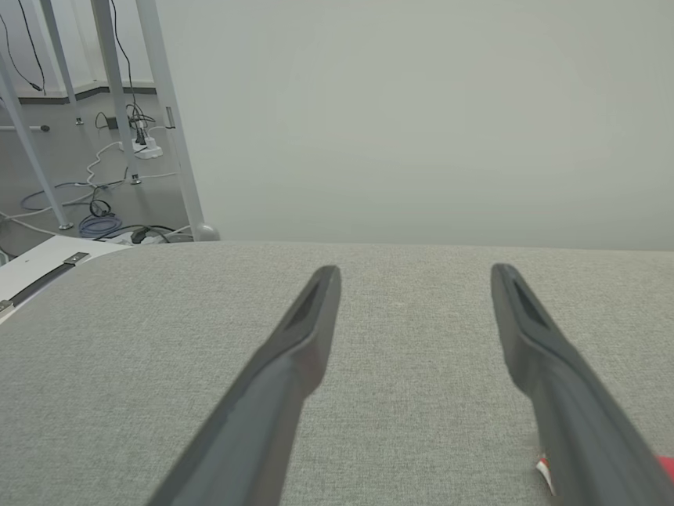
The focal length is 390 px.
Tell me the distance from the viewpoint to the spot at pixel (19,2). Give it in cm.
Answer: 252.9 cm
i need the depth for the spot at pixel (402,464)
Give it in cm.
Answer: 23.2 cm
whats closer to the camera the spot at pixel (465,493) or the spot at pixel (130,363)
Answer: the spot at pixel (465,493)
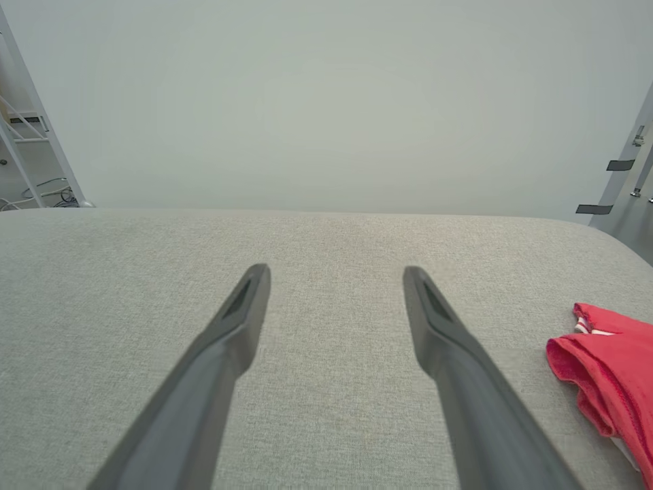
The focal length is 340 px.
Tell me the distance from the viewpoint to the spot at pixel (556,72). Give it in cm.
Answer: 53.5 cm
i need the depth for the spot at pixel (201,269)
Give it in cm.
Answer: 38.0 cm
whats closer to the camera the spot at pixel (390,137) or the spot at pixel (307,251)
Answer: the spot at pixel (307,251)
